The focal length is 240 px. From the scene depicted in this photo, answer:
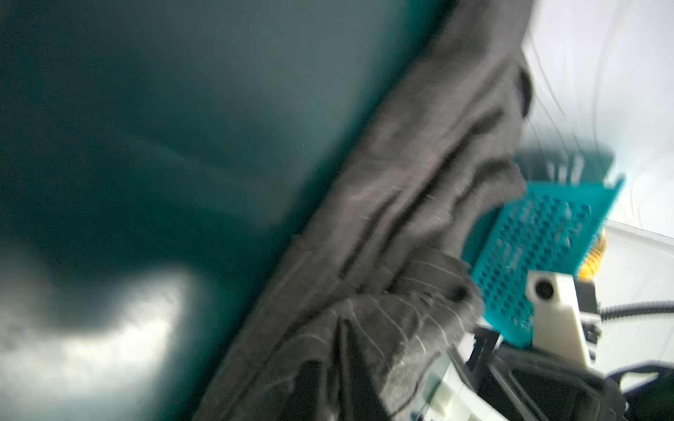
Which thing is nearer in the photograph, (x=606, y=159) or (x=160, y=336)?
(x=160, y=336)

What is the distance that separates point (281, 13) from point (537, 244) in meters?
0.38

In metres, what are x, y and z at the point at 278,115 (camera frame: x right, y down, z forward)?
(-0.018, -0.027, 0.078)

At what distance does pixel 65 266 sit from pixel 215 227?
0.04m

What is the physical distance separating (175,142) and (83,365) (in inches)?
2.80

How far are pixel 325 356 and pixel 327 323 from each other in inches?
0.59

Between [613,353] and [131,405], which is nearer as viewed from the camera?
[131,405]

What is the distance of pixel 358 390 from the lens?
64 mm

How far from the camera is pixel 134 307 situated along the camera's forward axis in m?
0.08

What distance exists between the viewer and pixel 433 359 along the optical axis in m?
0.13

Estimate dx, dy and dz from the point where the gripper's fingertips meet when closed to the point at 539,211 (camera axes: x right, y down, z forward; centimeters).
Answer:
(27.6, -4.2, 22.1)

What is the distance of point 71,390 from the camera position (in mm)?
72

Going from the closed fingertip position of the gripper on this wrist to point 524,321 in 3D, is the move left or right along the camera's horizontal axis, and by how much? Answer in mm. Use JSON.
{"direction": "right", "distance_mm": 243}

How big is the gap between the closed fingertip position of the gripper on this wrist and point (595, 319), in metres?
0.28

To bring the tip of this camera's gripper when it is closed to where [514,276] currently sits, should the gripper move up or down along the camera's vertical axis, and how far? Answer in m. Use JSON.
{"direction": "down", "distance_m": 0.041}

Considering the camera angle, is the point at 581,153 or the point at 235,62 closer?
the point at 235,62

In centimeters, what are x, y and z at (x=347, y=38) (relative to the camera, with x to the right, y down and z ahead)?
(0.4, -5.4, 8.1)

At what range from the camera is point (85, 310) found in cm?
6.8

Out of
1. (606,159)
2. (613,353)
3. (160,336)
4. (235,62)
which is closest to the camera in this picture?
(235,62)

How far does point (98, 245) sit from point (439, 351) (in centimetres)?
15.1

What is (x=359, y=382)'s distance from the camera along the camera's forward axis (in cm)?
6.6

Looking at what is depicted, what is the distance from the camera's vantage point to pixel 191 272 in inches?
3.33

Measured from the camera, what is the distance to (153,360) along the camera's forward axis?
3.42 inches

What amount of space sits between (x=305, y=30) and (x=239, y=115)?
0.102 feet

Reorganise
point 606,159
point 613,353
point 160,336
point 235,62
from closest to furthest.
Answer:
point 235,62, point 160,336, point 606,159, point 613,353

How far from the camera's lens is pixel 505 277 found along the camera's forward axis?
0.33m

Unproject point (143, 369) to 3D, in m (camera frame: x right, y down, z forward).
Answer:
(-0.069, 0.056, 0.085)
